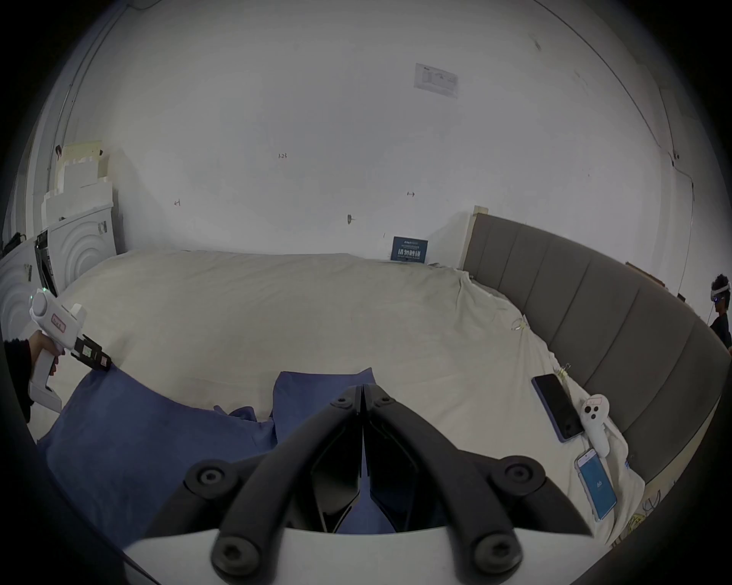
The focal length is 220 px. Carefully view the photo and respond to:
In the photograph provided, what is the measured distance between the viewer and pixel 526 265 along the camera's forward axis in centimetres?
56.0

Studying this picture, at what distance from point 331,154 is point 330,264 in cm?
50.6

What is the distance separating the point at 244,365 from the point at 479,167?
1.219 m

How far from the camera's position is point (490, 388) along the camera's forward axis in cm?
33.9

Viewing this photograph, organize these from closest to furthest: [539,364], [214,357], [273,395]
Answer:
[273,395], [214,357], [539,364]

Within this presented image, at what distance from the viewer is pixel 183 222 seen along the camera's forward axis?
0.875 metres

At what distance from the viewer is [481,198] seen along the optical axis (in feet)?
3.113

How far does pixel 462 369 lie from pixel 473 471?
0.391 metres

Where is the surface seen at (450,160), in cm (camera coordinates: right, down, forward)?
(40.0, -63.8, 86.2)

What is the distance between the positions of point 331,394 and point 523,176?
1.370 meters

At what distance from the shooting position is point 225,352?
0.352 metres

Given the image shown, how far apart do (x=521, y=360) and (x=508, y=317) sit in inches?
6.80

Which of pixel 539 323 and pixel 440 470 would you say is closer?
pixel 440 470

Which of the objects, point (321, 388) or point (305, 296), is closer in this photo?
point (321, 388)

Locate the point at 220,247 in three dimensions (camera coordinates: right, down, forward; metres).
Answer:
(-0.771, -0.242, 0.960)

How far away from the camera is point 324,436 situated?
0.206ft

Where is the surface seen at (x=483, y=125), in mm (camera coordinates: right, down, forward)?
(597, -852, 773)

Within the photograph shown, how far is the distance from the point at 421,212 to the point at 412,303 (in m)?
0.567

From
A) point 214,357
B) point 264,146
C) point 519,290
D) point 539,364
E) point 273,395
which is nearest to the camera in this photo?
point 273,395

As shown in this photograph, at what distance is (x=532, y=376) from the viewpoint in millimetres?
359

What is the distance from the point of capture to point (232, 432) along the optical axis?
22.1 centimetres

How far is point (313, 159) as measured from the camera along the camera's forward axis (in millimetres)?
834

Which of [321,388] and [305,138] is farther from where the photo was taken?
[305,138]
